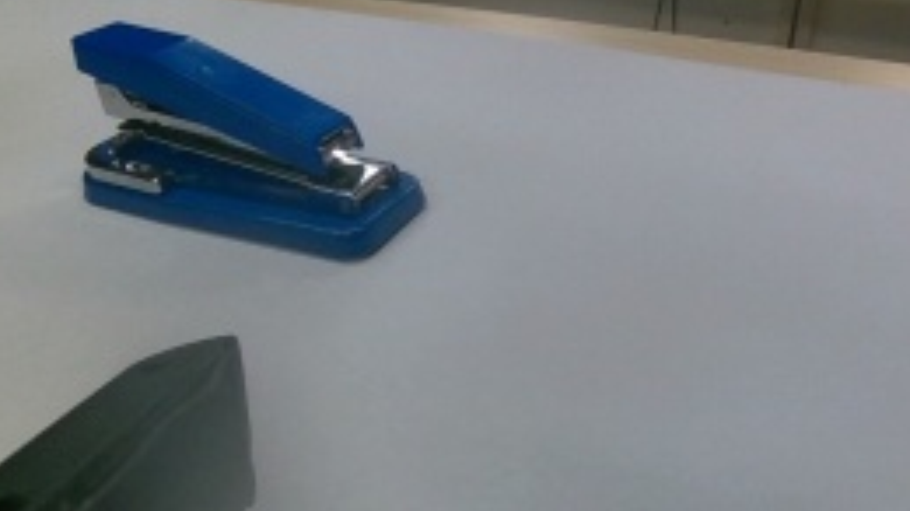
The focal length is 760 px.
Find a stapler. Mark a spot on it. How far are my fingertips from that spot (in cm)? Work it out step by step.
Where the fingertips would meet: pixel (594, 358), depth ≈ 11.2 cm
Stapler: pixel (229, 159), depth ≈ 27.4 cm
Ahead = object depth - fingertip depth = 27.4 - 11.2 = 16.2 cm
Right of the fingertips ≈ -11.9 cm
Down from the fingertips ≈ -6.2 cm
Distance = sqrt(ahead^2 + right^2 + down^2) = sqrt(16.2^2 + (-11.9)^2 + (-6.2)^2) = 21.0 cm
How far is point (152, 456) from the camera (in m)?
0.070
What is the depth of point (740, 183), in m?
0.297
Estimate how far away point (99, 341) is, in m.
0.231
